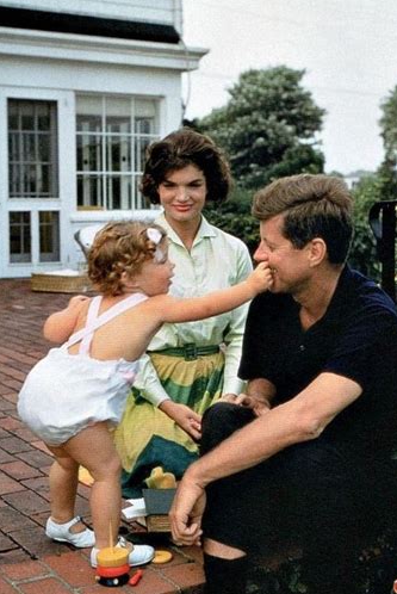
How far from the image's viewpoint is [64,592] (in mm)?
2525

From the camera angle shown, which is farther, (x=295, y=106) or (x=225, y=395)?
(x=295, y=106)

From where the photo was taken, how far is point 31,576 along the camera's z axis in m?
2.63

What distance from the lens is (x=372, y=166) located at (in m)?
42.5

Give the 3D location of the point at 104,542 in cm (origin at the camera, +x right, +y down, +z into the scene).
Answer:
(-28, 73, 263)

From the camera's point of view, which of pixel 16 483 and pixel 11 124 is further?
pixel 11 124

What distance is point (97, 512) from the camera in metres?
2.61

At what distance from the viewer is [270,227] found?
2582mm

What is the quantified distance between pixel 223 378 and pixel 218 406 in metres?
0.58

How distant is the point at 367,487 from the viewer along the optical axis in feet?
8.50

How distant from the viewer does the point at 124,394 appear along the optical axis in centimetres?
267

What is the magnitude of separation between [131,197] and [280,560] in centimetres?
976

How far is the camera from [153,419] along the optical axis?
310 centimetres

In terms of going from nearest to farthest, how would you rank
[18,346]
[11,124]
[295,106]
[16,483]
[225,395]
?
[225,395], [16,483], [18,346], [11,124], [295,106]

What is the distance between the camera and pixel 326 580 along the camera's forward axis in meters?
2.55

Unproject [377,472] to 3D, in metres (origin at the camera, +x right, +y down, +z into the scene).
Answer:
(0.53, 0.53, 2.65)

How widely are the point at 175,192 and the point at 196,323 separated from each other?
0.48 meters

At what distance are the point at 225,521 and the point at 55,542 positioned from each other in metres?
0.74

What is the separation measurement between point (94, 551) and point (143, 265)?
88 centimetres

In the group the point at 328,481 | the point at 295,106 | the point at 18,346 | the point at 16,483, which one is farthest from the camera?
the point at 295,106

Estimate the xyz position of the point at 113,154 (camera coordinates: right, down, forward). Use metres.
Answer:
(-1.15, -1.93, 11.83)

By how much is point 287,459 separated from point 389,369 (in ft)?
1.30

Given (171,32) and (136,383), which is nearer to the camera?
(136,383)
